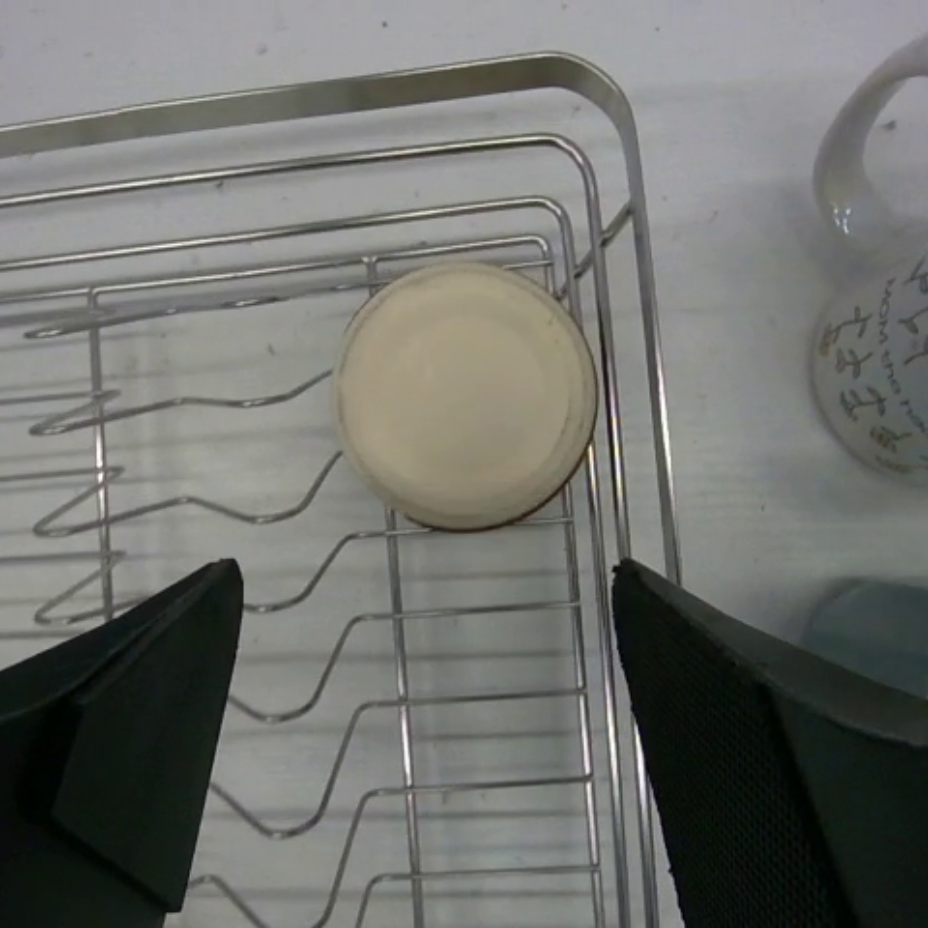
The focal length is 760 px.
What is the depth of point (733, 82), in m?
0.288
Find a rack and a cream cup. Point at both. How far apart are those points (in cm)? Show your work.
Rack: pixel (376, 95), depth ~ 19.6 cm
Cream cup: pixel (466, 395), depth ~ 18.1 cm
Offset in the image plane ~ 8.2 cm
Depth offset = 19.6 - 18.1 = 1.5 cm
Distance = sqrt(offset in the image plane**2 + depth offset**2) = sqrt(8.2**2 + 1.5**2) = 8.3 cm
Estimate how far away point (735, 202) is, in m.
0.286
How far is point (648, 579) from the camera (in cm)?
13.5
